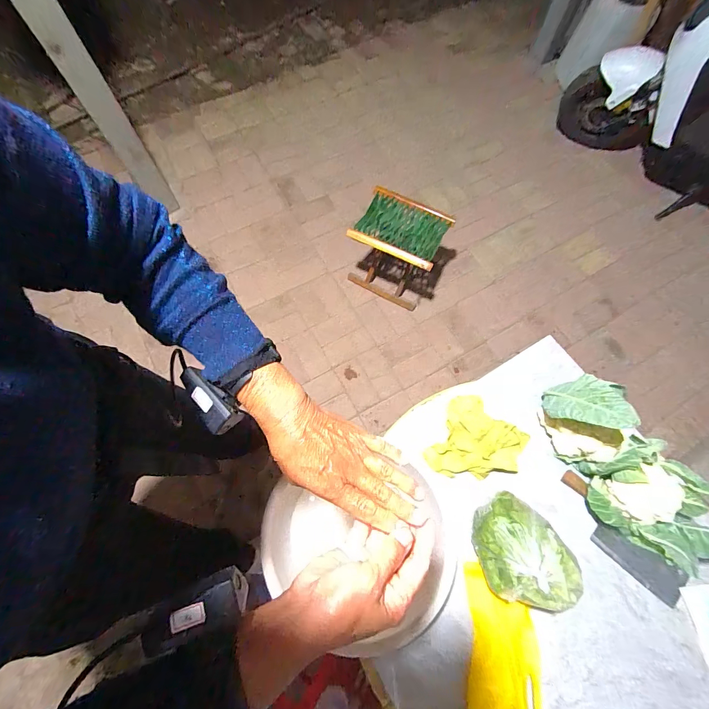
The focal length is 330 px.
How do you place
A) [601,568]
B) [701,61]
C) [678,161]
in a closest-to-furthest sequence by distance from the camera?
[601,568] → [701,61] → [678,161]

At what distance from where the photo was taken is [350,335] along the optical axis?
1.303 metres

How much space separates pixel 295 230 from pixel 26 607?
135.1 centimetres

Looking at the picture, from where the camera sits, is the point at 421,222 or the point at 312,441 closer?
the point at 312,441

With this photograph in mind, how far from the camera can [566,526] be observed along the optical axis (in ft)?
2.353

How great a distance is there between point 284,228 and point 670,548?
1514mm

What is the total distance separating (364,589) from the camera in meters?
0.263

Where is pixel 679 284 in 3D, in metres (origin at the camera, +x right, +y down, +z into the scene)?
(1.251, -0.270, 1.284)

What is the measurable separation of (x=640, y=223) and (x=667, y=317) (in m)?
0.439

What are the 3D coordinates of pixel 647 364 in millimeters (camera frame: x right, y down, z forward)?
(1080, 38, 1227)

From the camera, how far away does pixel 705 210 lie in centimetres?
137.8

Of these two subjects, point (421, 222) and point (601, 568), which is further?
point (421, 222)

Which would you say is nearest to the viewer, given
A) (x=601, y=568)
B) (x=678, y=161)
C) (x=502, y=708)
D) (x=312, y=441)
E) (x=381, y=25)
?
(x=312, y=441)

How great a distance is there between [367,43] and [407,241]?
1231mm

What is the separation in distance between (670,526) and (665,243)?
1.260 metres

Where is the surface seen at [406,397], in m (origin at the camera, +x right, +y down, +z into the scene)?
(0.186, 0.154, 1.193)

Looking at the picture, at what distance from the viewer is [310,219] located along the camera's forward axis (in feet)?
4.740

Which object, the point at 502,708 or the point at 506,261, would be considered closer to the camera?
the point at 502,708

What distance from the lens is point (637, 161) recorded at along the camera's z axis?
143.9 centimetres

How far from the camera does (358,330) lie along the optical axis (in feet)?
4.282

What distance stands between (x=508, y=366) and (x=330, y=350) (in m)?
0.653

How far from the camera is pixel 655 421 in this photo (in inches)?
45.34

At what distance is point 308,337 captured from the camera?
129.8 centimetres
